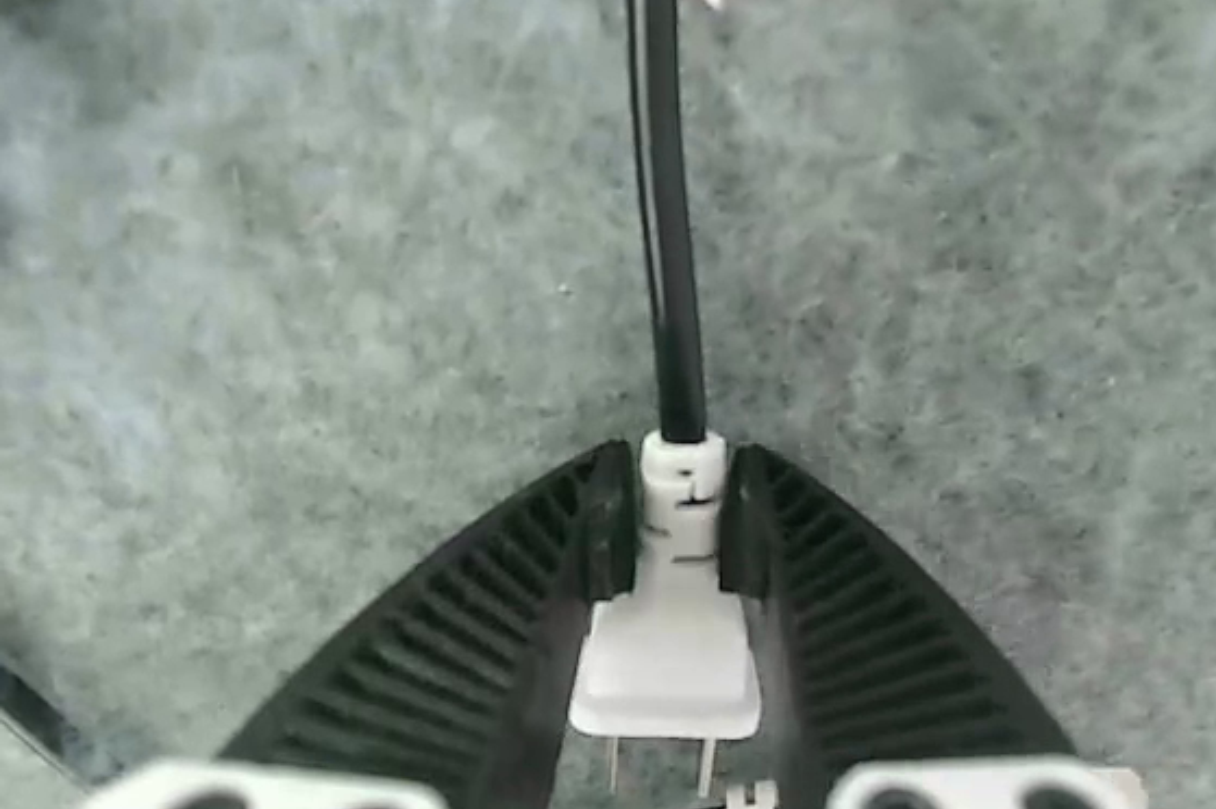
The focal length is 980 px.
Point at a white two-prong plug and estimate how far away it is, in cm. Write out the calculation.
Position in the image: (664, 673)
Endpoints: (665, 442), (665, 738)
Size in pixels = 738 - 442 = 296 px
Real size ≈ 3.8 cm
Depth = focal length × real size / size in pixels = 980 × 3.8 / 296 = 12.6 cm
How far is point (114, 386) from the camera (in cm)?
12.6
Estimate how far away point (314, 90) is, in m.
0.120
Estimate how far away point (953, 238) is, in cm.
12.9
